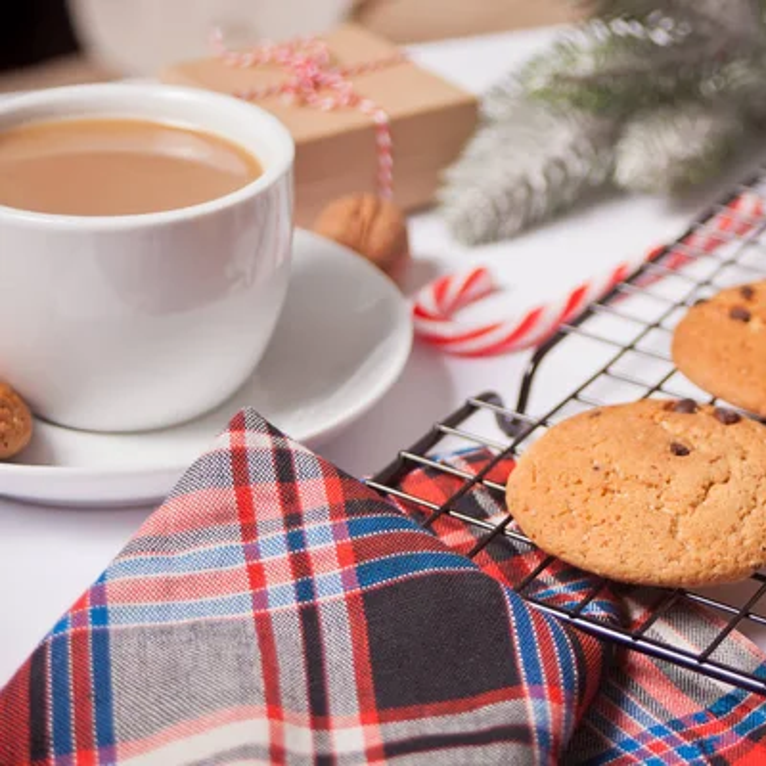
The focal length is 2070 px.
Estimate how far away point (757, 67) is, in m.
0.74
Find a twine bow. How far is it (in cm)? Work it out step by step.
Pixel: (318, 87)
Edge pixels: (217, 29), (389, 131)
Size in pixels = √((389 − 217)² + (131 − 29)²) = 200 px
Actual size ≈ 6.7 cm
Depth = focal length × actual size / size in pixels = 2070 × 6.7 / 200 = 69.3 cm
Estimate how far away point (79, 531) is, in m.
0.55
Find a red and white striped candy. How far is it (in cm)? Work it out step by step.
Pixel: (563, 309)
Edge pixels: (418, 336), (763, 217)
Size in pixels = √((763 − 418)² + (336 − 217)²) = 365 px
Actual size ≈ 11.2 cm
Depth = focal length × actual size / size in pixels = 2070 × 11.2 / 365 = 63.5 cm
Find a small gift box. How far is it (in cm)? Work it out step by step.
Pixel: (349, 113)
Edge pixels: (180, 64), (456, 152)
Size in pixels = √((456 − 180)² + (152 − 64)²) = 290 px
Actual size ≈ 9.7 cm
Depth = focal length × actual size / size in pixels = 2070 × 9.7 / 290 = 69.2 cm
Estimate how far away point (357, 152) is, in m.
0.68
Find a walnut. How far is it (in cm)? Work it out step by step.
Pixel: (368, 230)
Edge pixels: (328, 205), (410, 259)
Size in pixels = √((410 − 328)² + (259 − 205)²) = 98 px
Actual size ≈ 3.1 cm
Depth = focal length × actual size / size in pixels = 2070 × 3.1 / 98 = 65.5 cm
